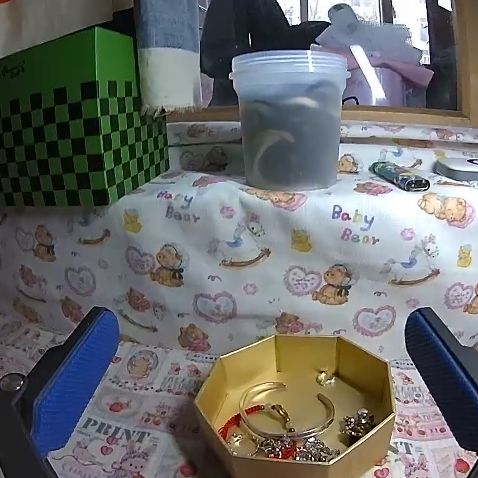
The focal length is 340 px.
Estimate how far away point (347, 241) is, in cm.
23.8
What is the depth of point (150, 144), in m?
0.303
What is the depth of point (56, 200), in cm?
23.8
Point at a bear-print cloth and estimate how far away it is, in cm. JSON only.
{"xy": [137, 467], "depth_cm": 15.8}
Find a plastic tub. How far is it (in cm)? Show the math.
Position in the image: (289, 91)
Edges: (240, 120), (340, 120)
Size in pixels = 340 - 240 = 100 px
Physical size ≈ 7.6 cm
Depth = focal length × physical size / size in pixels = 340 × 7.6 / 100 = 25.8 cm
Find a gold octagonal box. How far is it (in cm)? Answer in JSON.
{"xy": [305, 364], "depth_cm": 25.0}
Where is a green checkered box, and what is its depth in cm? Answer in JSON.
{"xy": [56, 129], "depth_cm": 21.9}
